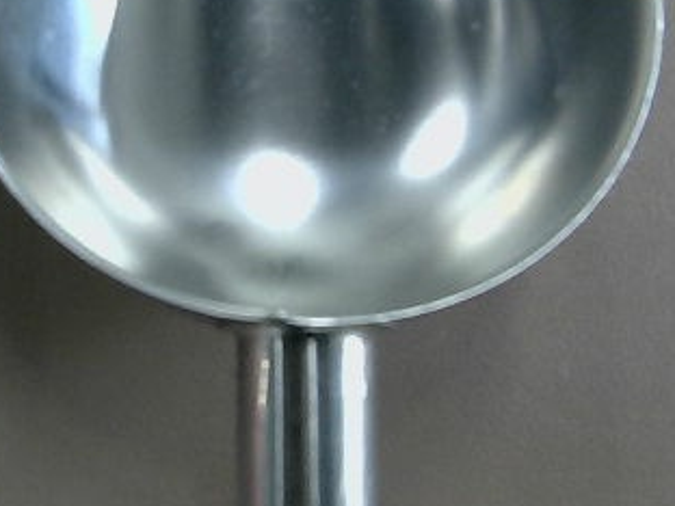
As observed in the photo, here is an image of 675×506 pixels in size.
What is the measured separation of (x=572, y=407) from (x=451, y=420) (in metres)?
0.02

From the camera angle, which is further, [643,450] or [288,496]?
[643,450]

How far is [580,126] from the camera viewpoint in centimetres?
14.4

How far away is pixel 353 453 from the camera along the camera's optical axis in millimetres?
171

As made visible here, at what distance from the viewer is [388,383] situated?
0.18 m

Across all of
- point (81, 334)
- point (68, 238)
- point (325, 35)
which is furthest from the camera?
point (81, 334)

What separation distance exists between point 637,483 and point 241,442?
70 mm

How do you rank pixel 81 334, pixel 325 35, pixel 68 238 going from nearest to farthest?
pixel 68 238 < pixel 325 35 < pixel 81 334

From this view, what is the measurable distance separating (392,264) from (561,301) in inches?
2.17

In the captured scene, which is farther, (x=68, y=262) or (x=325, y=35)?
(x=68, y=262)

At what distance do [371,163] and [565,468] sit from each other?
7.2 cm

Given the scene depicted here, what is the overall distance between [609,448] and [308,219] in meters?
0.08

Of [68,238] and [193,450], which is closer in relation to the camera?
[68,238]

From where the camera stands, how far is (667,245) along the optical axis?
187 mm

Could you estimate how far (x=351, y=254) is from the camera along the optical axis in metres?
0.14

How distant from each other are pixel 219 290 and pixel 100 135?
2.8cm

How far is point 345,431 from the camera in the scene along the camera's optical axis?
170mm

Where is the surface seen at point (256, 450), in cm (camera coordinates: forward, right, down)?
(17.0, -1.4, 3.4)

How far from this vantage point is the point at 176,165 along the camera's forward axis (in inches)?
5.53

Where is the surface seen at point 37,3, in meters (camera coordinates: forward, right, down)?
(0.136, -0.042, -0.035)

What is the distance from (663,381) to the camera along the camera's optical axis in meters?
0.19

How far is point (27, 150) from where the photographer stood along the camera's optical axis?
5.09 inches

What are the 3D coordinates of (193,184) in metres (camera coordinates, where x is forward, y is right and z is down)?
(0.140, -0.020, -0.010)
